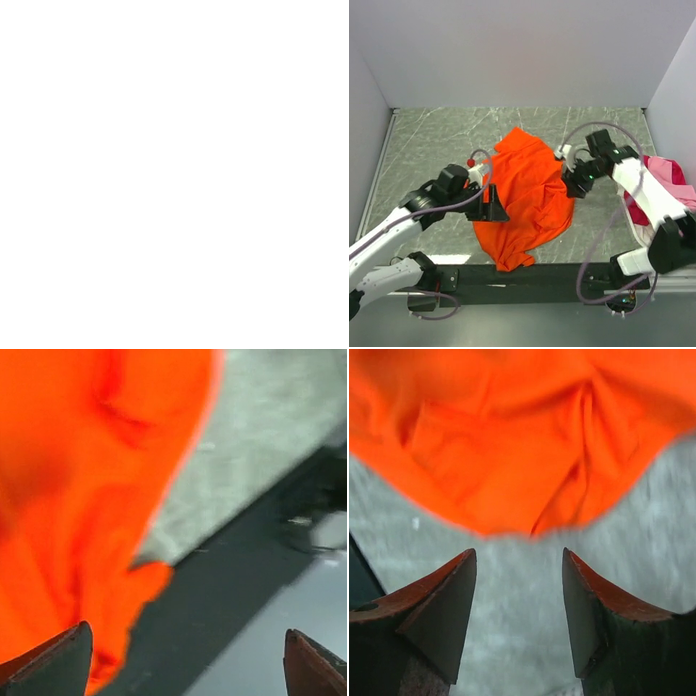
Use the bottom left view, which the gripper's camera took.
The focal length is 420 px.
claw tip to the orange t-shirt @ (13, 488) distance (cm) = 16.7
